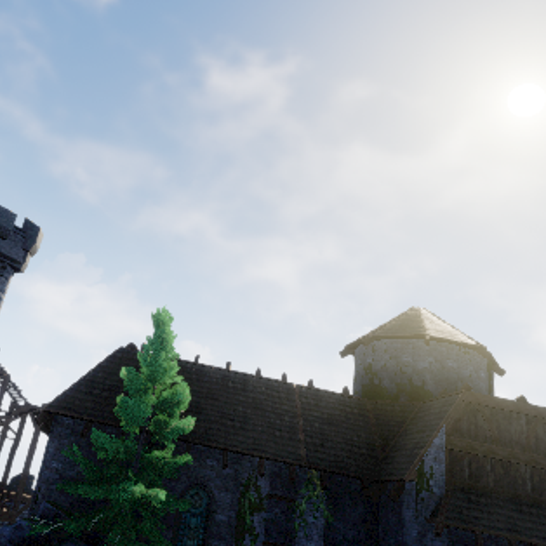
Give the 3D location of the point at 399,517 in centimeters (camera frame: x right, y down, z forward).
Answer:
(390, 801, 2037)

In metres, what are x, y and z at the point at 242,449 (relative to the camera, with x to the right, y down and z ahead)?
(-1.28, 6.25, 20.66)

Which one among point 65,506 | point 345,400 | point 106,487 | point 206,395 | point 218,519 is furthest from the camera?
point 345,400

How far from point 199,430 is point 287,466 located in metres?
3.48

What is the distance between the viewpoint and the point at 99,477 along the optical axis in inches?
668

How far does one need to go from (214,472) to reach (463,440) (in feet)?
27.5

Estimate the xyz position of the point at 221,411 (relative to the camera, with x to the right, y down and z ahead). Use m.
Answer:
(-2.14, 5.21, 21.72)

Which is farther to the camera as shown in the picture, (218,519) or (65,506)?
(218,519)

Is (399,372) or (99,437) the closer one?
(99,437)

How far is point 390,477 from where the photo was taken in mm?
20215

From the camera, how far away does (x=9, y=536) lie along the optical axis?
50.4ft

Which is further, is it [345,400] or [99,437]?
[345,400]

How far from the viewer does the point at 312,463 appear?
2120cm

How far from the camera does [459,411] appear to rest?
20.5 metres

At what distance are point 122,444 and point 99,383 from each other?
14.6 feet

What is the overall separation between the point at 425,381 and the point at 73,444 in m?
14.1

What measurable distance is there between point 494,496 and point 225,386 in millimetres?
9540

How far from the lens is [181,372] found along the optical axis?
22560 mm

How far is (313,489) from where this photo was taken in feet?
69.4

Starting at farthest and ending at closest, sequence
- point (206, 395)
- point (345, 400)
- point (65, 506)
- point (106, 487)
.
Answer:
point (345, 400) > point (206, 395) > point (65, 506) > point (106, 487)

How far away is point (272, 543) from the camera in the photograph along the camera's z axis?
2028cm

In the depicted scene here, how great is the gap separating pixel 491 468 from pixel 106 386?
13.3 m

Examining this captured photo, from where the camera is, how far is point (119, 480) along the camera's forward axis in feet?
54.4
